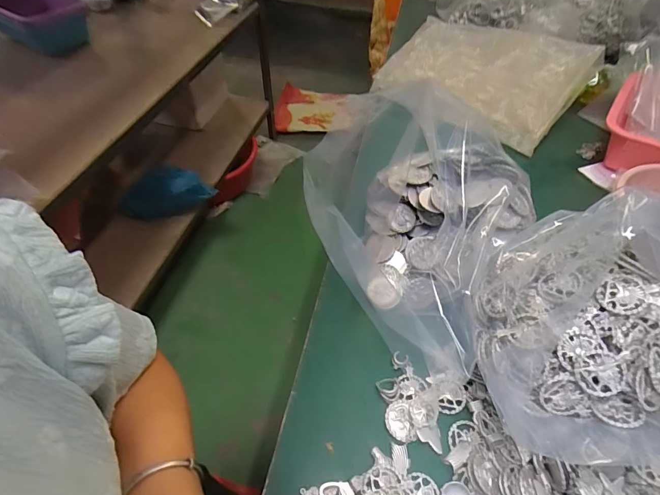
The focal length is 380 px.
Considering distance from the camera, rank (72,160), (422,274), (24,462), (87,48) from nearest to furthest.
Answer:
(24,462), (422,274), (72,160), (87,48)

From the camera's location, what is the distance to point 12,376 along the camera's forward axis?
0.633ft

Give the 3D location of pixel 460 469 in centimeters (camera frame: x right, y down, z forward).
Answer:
(11.6, 19.7, 32.9)

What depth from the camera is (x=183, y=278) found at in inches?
51.30

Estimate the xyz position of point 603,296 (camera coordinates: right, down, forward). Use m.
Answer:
(0.226, 0.041, 0.315)

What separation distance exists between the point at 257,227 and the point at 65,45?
0.768 meters

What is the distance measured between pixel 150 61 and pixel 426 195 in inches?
39.52

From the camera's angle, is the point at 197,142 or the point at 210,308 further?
the point at 197,142

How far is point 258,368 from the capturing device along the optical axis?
1122 millimetres

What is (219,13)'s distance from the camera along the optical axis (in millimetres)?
1134

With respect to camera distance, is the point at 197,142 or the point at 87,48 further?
the point at 197,142

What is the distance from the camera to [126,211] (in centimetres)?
126.3

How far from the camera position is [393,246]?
18.80 inches

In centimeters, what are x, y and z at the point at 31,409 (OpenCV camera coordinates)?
(-16.3, 8.9, 20.4)

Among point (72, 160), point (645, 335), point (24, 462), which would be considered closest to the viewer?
point (24, 462)

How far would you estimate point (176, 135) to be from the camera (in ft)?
5.140

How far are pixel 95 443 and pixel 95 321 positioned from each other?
0.082 metres

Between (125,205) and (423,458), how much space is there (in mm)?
1236

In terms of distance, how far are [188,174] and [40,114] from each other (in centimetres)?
36.7

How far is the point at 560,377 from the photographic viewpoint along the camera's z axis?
0.982 ft

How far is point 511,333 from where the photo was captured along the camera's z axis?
0.326 metres

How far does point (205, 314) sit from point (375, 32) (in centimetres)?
114.9

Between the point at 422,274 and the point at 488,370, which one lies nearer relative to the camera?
the point at 488,370
